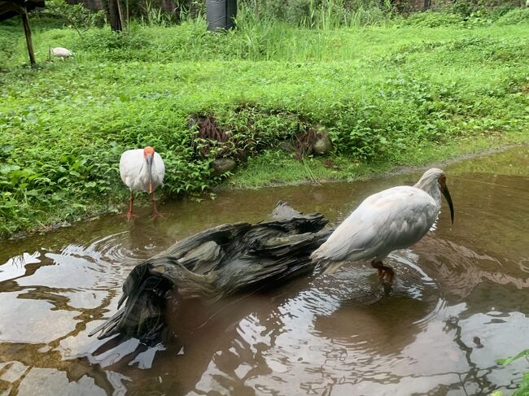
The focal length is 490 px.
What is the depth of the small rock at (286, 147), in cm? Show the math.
Opposite edges: (277, 147), (293, 147)
Physical size ≈ 22.2 cm
Size in the image = 293 − 277 = 16 px
Distance = focal length × physical size / size in the image = 490 × 22.2 / 16 = 679.9 cm
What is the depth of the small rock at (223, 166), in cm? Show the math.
Opposite edges: (211, 168), (236, 162)
Physical size ≈ 32.5 cm
Size in the image = √((236 − 211)² + (168 − 162)²) = 26 px
Distance = focal length × physical size / size in the image = 490 × 32.5 / 26 = 612.5 cm
